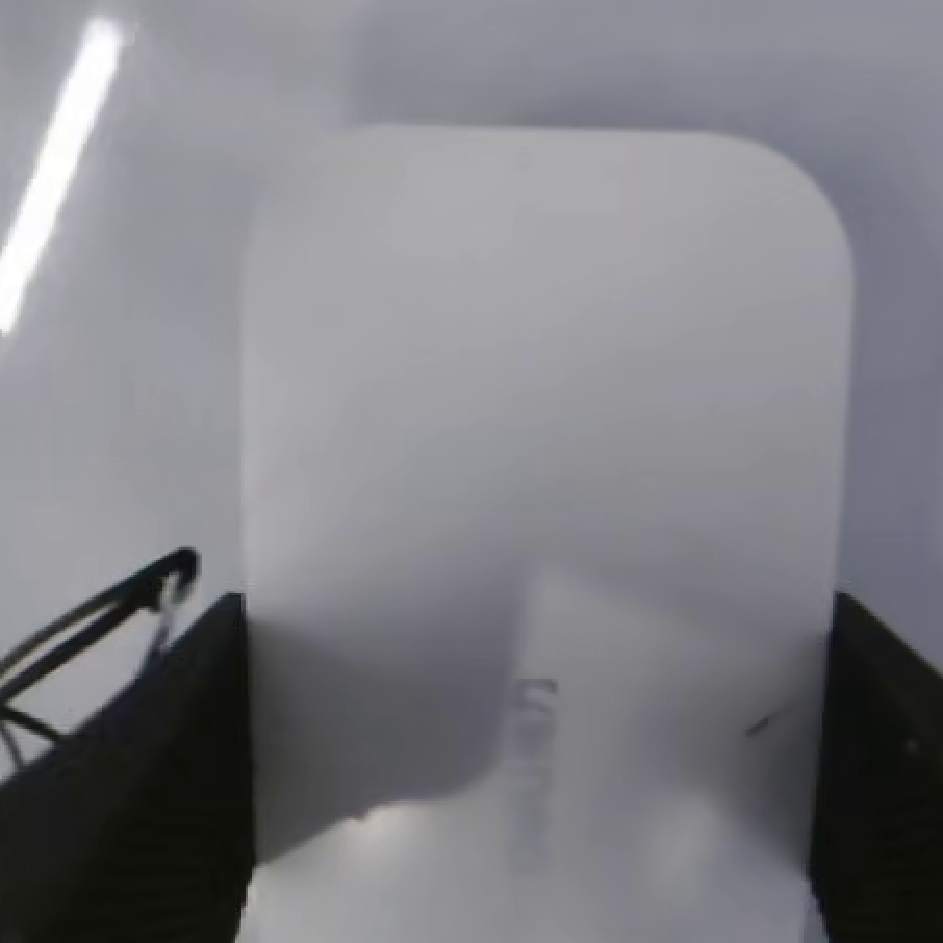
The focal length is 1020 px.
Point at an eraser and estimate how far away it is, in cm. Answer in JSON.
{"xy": [546, 438], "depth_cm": 10.4}
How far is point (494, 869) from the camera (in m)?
0.113
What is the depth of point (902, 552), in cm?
13.0
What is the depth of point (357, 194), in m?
0.103
